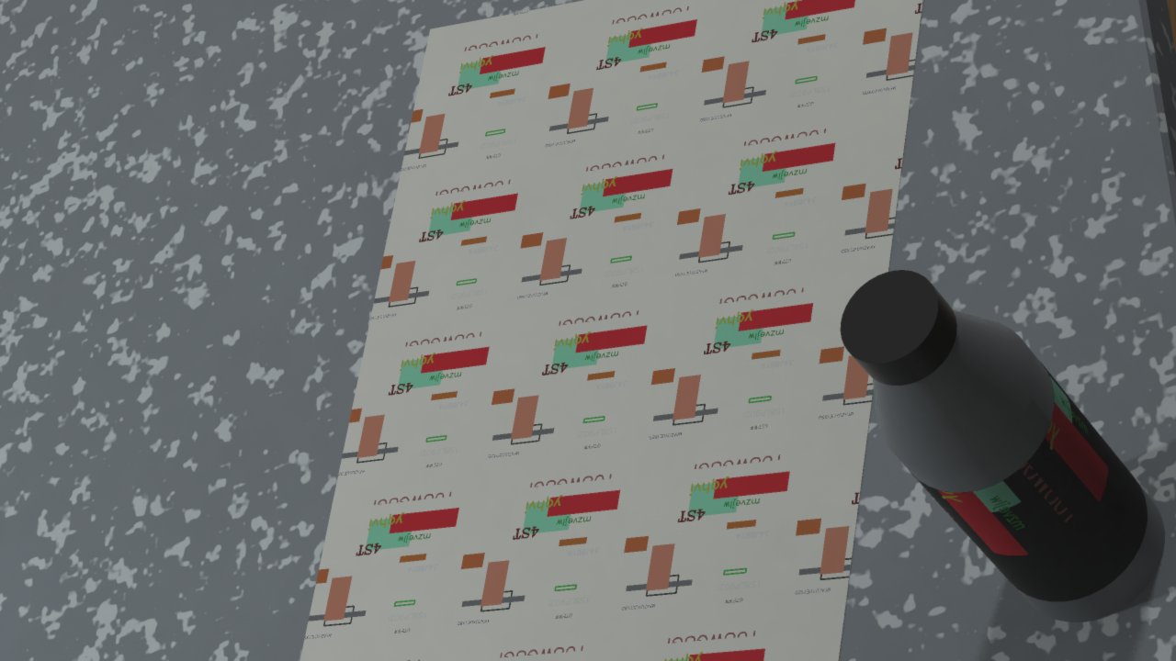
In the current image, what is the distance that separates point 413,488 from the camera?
4.132ft

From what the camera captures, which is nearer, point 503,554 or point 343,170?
point 503,554

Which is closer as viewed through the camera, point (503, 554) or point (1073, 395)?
point (1073, 395)

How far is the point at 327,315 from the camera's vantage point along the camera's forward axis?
1323 mm

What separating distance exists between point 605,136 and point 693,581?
196mm

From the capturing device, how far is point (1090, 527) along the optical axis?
3.483 ft

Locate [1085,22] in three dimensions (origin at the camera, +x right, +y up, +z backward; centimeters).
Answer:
(16.8, 10.4, -121.5)

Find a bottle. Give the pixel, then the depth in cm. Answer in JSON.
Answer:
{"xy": [1003, 450], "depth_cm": 102.0}

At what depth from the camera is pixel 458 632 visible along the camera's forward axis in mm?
1217

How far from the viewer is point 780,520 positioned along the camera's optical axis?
1.17m

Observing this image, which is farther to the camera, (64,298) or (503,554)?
(64,298)

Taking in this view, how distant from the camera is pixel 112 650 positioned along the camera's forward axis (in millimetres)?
1292

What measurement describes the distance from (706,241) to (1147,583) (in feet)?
0.75

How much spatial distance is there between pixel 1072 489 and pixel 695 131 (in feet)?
0.91

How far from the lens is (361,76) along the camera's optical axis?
4.519 feet

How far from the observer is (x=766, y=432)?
1.20 meters

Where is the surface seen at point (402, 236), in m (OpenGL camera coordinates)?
(-0.068, 0.035, -1.324)

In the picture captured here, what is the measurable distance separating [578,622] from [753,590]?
65 mm
